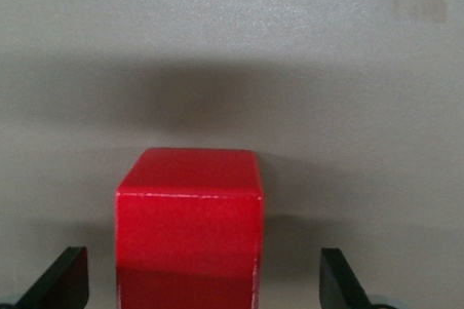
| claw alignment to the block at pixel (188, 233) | left by 3 mm; up by 23 mm |
